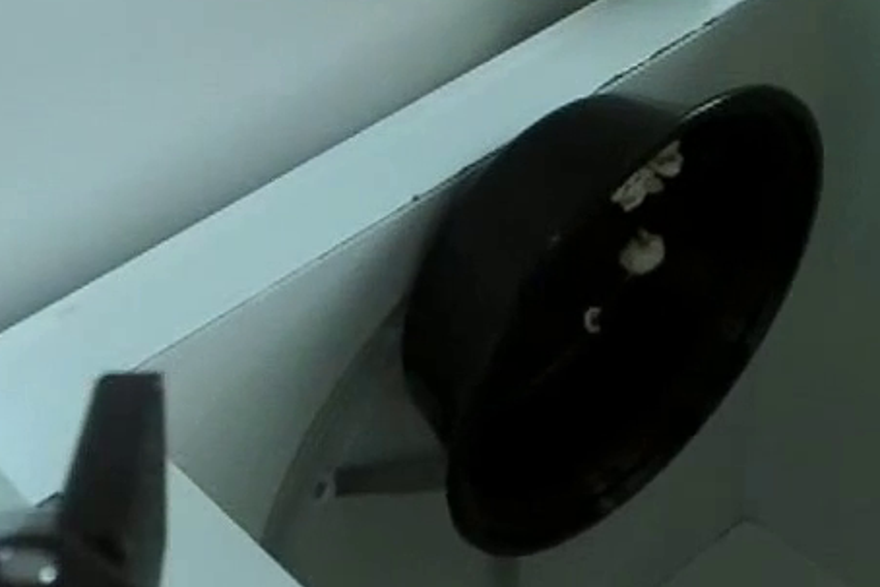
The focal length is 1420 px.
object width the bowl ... 16.1 centimeters
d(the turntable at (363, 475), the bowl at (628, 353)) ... 11.5 centimeters
